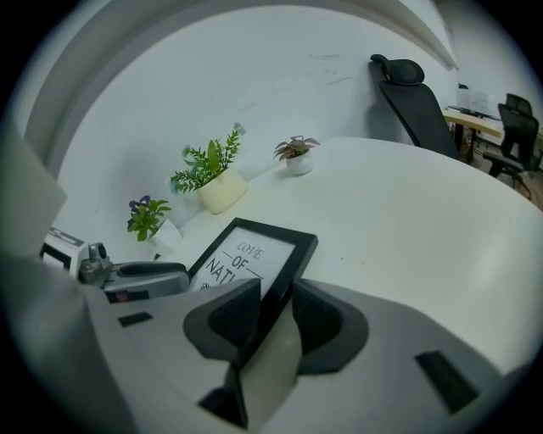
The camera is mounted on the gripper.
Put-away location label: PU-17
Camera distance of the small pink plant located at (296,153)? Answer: ~23.3 centimeters
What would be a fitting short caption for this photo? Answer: Robot gripper at a framed sign on a white table
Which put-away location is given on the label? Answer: PU-17
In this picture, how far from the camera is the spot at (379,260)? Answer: ~9.1 centimeters
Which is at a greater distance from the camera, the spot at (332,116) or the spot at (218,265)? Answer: the spot at (332,116)
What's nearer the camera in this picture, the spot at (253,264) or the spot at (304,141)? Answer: the spot at (253,264)
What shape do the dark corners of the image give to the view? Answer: Rounded, like a fisheye lens
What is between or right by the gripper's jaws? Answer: A black-framed sign with writing on a white background is at the gripper's jaws.
